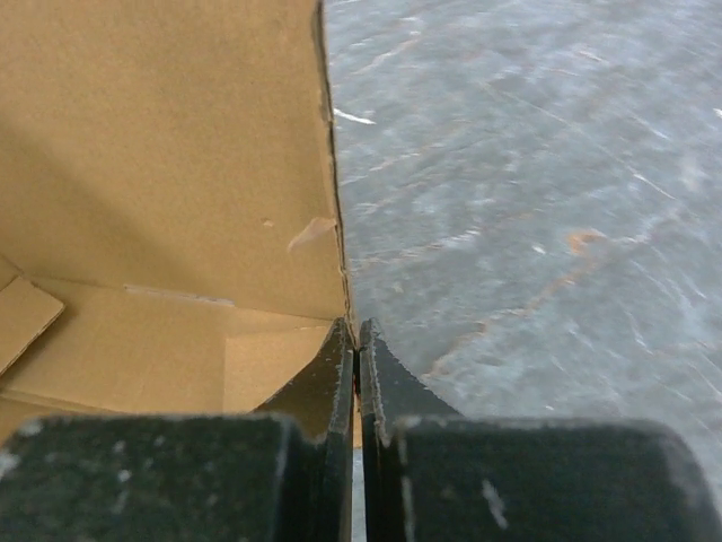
the surface at 599,364 range from camera: 21.0 cm.
estimated depth of the surface at 429,218: 25.4 cm.
the surface at 446,241 observed depth: 24.7 cm.
